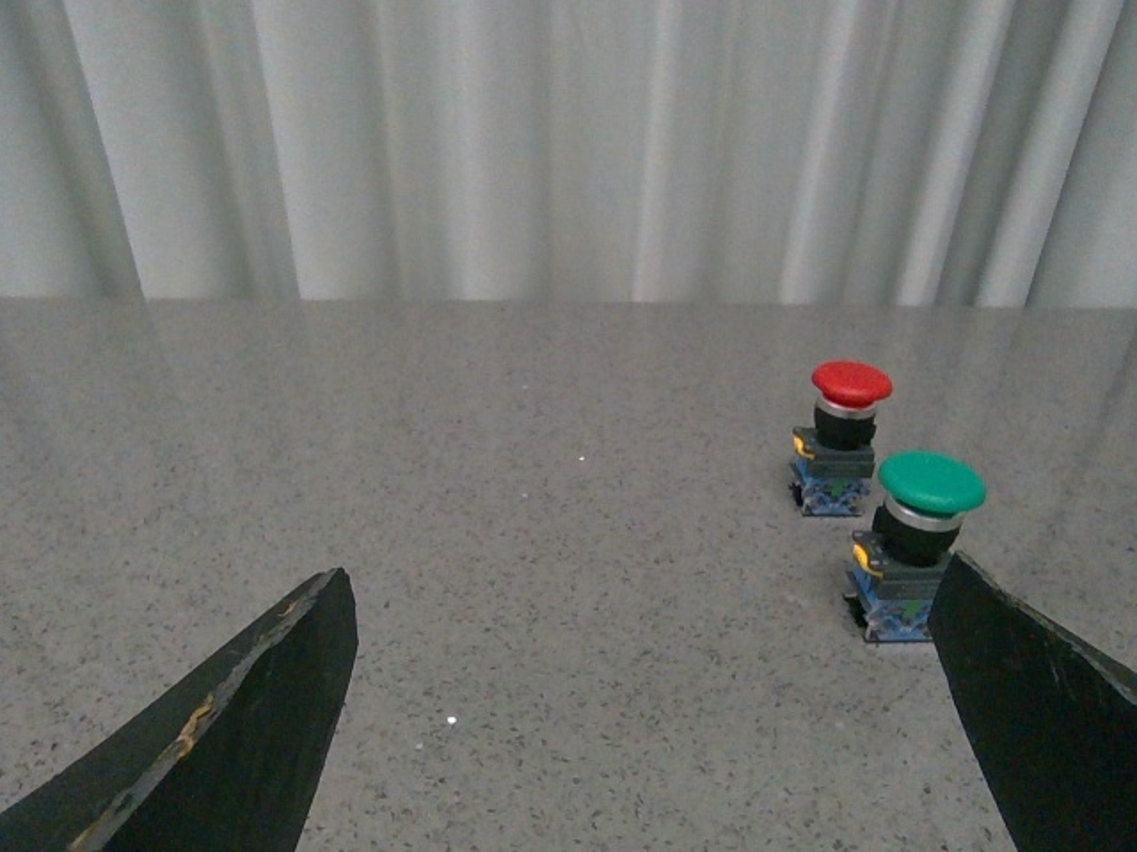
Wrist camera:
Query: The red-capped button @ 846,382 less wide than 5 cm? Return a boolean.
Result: True
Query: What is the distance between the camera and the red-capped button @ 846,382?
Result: 34 cm.
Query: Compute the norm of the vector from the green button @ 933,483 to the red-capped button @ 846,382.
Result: 9 cm.
